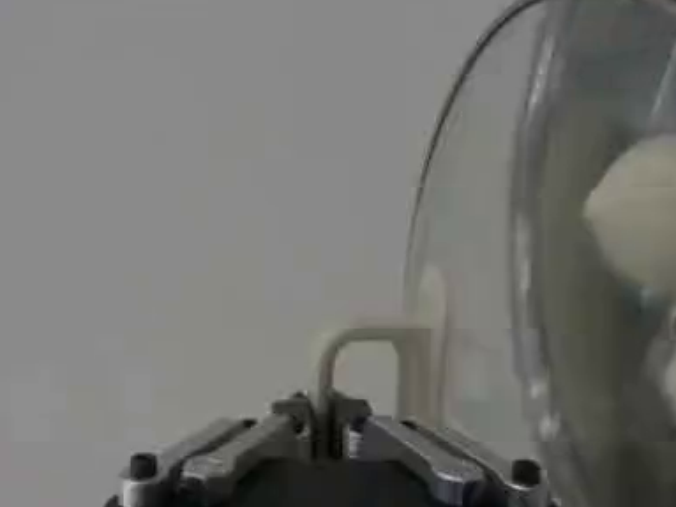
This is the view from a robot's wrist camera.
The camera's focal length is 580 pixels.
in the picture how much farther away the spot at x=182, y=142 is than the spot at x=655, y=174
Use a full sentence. Taking the spot at x=655, y=174 as the reference, the spot at x=182, y=142 is farther away by 21.6 cm.
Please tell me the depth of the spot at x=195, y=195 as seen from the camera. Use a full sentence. The scene depth at the spot at x=195, y=195 is 48.4 cm.
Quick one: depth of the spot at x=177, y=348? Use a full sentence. The photo places the spot at x=177, y=348 at a depth of 49.4 cm.
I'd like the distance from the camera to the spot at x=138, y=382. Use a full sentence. By my estimate, the spot at x=138, y=382 is 49.3 cm from the camera.
